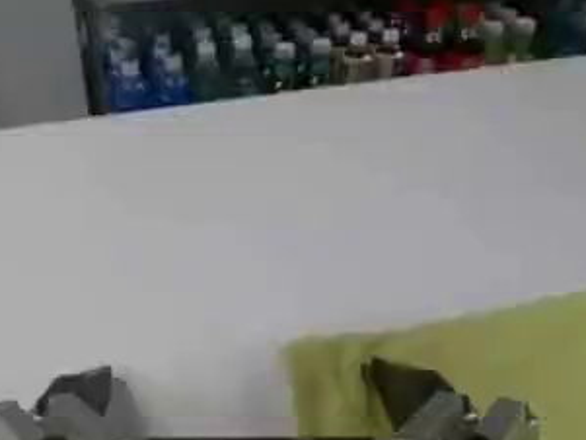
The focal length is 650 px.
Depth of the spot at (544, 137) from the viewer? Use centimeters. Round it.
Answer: 40 centimeters
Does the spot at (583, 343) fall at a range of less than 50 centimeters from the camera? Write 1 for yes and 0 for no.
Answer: 1
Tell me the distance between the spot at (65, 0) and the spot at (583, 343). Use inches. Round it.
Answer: 61 inches
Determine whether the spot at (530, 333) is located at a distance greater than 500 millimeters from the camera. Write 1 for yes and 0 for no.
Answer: 0
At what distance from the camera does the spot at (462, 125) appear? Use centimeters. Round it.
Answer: 41 centimeters
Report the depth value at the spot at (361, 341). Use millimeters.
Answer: 243 millimeters
